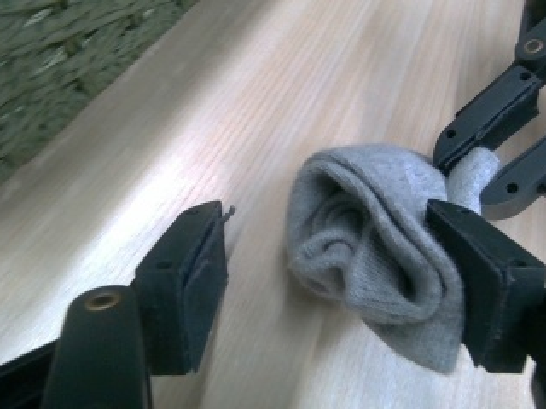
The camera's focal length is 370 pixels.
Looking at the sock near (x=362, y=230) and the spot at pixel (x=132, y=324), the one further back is the sock near (x=362, y=230).
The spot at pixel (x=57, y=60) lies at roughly 10 centimeters from the camera.
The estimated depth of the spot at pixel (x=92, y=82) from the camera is 11 centimeters.
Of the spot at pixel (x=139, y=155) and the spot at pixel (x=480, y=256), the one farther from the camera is the spot at pixel (x=139, y=155).
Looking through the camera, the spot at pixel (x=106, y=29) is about 11 centimeters away.
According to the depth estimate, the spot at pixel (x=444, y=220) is 8 centimeters from the camera.
